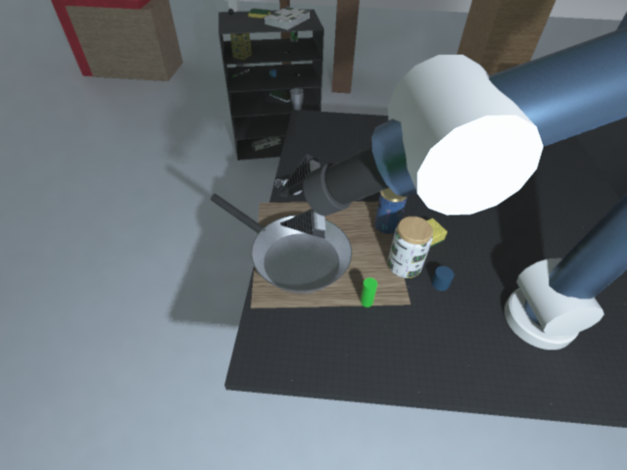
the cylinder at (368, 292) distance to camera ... 821 mm
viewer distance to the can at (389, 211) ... 956 mm
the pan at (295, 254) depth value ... 959 mm
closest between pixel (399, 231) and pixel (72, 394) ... pixel (399, 231)
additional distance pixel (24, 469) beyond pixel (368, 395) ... 533 mm
